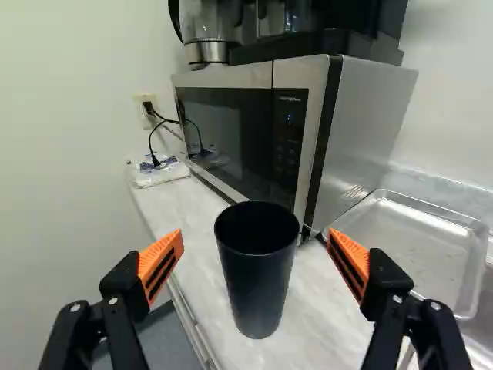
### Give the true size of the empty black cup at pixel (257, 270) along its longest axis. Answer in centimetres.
roughly 17.8cm

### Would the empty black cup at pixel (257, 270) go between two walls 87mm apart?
yep

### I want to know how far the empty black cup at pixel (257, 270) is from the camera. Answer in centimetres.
roughly 16.2cm

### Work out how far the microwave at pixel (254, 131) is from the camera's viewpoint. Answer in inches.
roughly 12.8in

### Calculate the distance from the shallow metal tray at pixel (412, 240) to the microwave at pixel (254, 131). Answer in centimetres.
roughly 41.0cm

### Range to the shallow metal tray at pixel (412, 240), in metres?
roughly 0.394m

